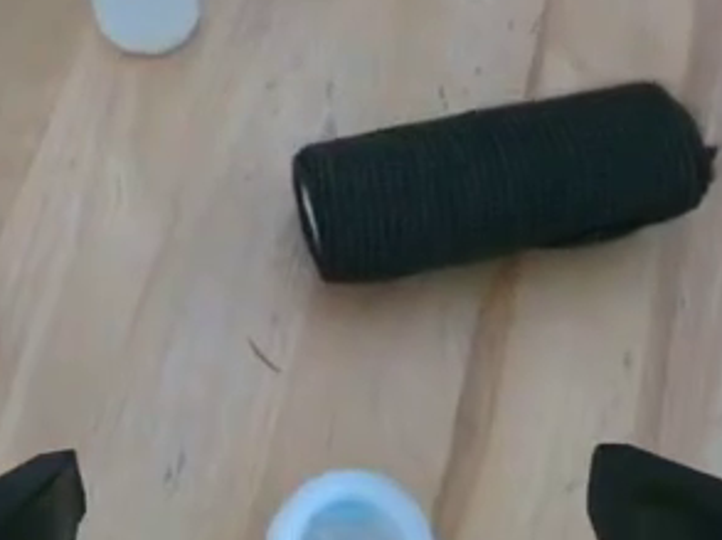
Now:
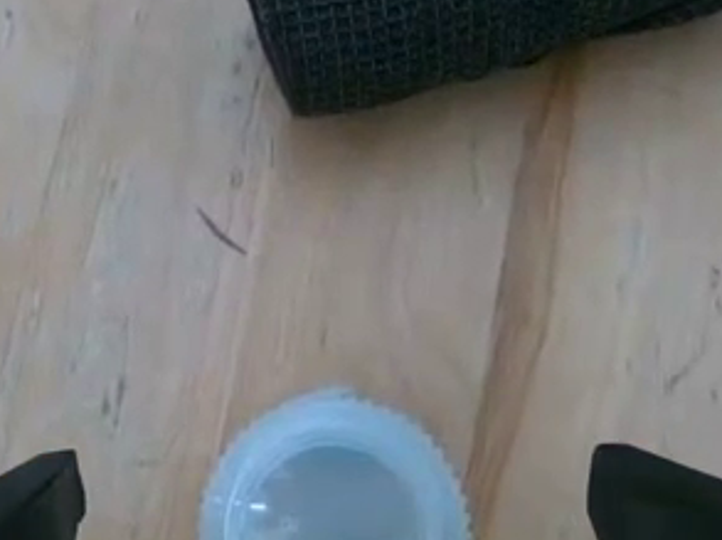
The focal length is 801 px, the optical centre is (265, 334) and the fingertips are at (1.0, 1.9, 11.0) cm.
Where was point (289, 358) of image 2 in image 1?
[305, 450]
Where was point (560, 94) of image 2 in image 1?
[504, 285]
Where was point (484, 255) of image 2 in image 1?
[447, 389]
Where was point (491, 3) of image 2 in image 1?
[462, 219]
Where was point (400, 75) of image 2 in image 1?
[399, 260]
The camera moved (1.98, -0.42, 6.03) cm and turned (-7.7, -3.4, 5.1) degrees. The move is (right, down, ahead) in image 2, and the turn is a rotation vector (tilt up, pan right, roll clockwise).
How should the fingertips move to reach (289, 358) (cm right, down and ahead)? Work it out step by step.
In image 1: (305, 450)
Lens distortion: small
Without the rotation = (305, 450) rotated by (7.7, 3.4, -5.1) degrees = (358, 336)
Disparity in x = 358 - 289 = 69 px
Pixels from centre = 358 - 265 = 93 px
Depth = (focal length · move right - pixels from centre · move ahead) / disparity = (801 · 1.98 - 93 · 6.03) / 69 = (1585.98 - 560.79) / 69 = 1025.19 / 69 = 14.9 cm
Right of the camera = (x - centre x) · depth / focal length = (289 - 265) · 14.9 / 801 = 0.4 cm
Down from the camera = (y - centre y) · depth / focal length = (358 - 334) · 14.9 / 801 = 0.4 cm
Offset = (right, down, depth) - fingertips = (0.4, 0.4, 14.9) - (1.0, 1.9, 11.0) = (-0.6, -1.5, 3.9) cm
Is that point where the fingertips would close? no
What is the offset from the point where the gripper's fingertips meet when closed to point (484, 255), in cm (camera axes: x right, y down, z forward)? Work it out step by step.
In image 1: (447, 389)
Lens distortion: small
Without the rotation = (447, 389) rotated by (7.7, 3.4, -5.1) degrees = (497, 262)
Disparity in x = 497 - 484 = 13 px
Pixels from centre = 497 - 265 = 232 px
Depth = (focal length · move right - pixels from centre · move ahead) / disparity = (801 · 1.98 - 232 · 6.03) / 13 = (1585.98 - 1398.96) / 13 = 187.02 / 13 = 14.4 cm
Right of the camera = (x - centre x) · depth / focal length = (484 - 265) · 14.4 / 801 = 3.9 cm
Down from the camera = (y - centre y) · depth / focal length = (255 - 334) · 14.4 / 801 = -1.4 cm
Offset = (right, down, depth) - fingertips = (3.9, -1.4, 14.4) - (1.0, 1.9, 11.0) = (2.9, -3.3, 3.4) cm
Is that point where the fingertips would close? no
